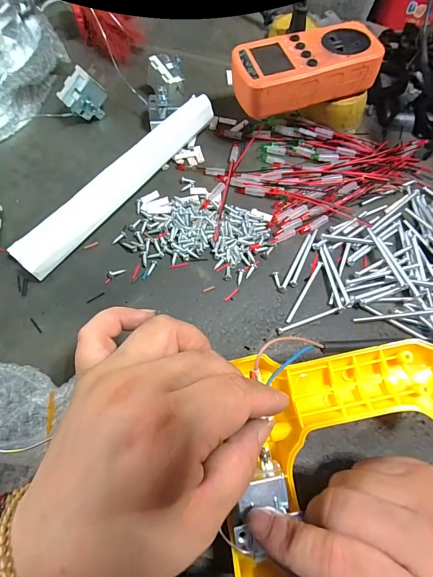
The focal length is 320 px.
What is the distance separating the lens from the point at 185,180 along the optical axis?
300 millimetres

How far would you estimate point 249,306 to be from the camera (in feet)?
0.82

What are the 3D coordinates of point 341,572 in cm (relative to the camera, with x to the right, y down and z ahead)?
(4.7, 10.7, 12.0)

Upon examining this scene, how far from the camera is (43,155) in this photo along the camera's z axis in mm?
311

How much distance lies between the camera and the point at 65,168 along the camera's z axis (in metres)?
0.31

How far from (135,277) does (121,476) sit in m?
0.17

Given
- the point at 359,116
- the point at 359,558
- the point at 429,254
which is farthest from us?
the point at 359,116

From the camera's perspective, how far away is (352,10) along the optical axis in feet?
1.40

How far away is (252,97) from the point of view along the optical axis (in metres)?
0.28

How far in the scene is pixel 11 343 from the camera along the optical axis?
0.763 ft

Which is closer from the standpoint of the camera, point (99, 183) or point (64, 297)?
point (64, 297)

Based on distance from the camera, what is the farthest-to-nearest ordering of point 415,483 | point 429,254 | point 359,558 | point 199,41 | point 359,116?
point 199,41, point 359,116, point 429,254, point 415,483, point 359,558

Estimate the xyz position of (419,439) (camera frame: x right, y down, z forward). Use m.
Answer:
(0.134, 0.100, 0.211)

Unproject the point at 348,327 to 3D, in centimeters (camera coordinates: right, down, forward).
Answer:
(10.2, 3.0, 24.5)

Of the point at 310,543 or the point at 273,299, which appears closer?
the point at 310,543

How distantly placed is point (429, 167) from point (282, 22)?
235mm

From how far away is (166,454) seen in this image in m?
0.11

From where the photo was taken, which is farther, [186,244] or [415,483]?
[186,244]

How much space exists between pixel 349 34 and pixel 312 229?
0.601 feet

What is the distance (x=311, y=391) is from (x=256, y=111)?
9.46 inches

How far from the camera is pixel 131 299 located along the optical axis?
249mm

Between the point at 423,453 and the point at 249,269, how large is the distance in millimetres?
173

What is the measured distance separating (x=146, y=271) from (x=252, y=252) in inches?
3.51
